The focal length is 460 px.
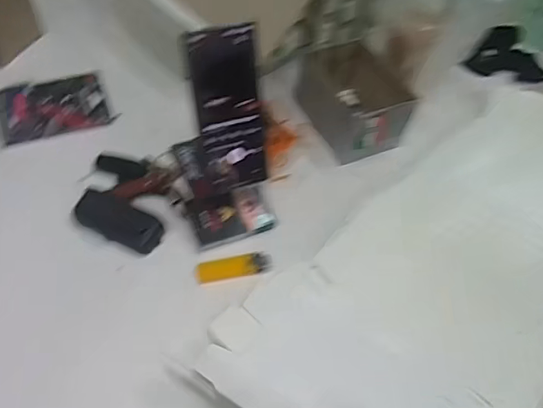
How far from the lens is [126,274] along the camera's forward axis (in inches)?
19.48

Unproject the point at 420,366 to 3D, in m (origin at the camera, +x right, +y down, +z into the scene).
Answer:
(0.147, 0.162, 0.463)

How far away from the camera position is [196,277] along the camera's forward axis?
0.502m

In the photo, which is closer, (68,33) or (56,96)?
(56,96)

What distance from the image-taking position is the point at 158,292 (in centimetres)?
48.8

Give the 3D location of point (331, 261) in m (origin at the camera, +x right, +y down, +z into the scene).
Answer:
(0.067, 0.066, 0.528)

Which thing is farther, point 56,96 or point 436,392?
point 56,96

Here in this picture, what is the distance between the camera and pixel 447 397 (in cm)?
44.9

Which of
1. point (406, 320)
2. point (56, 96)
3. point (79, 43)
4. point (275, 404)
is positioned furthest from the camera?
point (79, 43)

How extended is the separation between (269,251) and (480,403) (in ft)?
0.841

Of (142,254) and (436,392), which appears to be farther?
(142,254)

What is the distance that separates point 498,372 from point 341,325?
0.525ft

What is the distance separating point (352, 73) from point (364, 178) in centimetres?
17.4

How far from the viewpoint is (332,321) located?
475mm

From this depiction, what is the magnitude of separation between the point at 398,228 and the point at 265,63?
33.2cm

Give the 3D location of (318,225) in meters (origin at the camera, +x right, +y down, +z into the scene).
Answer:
(0.056, 0.027, 0.564)

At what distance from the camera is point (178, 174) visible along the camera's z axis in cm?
59.4

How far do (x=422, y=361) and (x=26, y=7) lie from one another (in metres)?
0.730

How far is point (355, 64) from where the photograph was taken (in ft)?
2.292

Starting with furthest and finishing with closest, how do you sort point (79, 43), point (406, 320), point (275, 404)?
point (79, 43)
point (406, 320)
point (275, 404)

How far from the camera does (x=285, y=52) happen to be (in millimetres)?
723

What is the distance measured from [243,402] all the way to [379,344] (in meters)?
0.149

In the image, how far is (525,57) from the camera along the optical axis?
0.800m
